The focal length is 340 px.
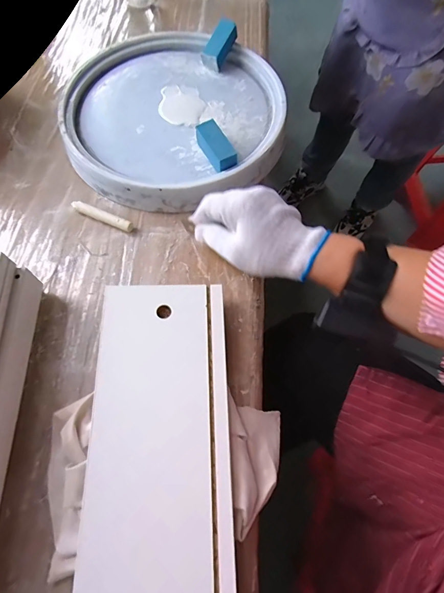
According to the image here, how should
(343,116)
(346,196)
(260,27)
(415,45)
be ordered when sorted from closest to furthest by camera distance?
(260,27) → (415,45) → (343,116) → (346,196)

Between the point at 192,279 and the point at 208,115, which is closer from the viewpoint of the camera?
the point at 192,279

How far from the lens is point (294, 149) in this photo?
1.760 meters

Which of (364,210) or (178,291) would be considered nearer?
(178,291)

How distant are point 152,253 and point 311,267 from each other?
184mm

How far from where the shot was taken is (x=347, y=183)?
166.3 cm

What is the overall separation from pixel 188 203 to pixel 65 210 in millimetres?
155

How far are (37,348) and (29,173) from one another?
0.240 metres

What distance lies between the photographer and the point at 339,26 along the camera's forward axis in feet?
2.648

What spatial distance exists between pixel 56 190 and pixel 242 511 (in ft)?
1.367

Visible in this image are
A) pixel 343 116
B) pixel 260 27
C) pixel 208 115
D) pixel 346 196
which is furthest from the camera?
pixel 346 196

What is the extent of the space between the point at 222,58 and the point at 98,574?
23.95 inches

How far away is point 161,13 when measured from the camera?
24.00 inches

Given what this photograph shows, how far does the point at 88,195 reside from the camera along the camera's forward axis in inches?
16.98

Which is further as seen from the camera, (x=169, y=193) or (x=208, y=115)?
(x=208, y=115)

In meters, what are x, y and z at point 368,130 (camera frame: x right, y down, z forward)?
(0.405, -0.459, 0.946)

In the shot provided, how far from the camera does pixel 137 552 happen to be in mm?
288

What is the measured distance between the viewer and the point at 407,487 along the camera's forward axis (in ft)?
1.246

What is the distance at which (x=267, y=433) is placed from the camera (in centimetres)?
32.8

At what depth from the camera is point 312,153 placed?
1.313m

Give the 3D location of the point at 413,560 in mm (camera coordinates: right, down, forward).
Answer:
(199, 274, 354)

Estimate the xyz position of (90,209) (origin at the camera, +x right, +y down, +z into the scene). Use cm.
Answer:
(-15.8, -10.5, 41.0)
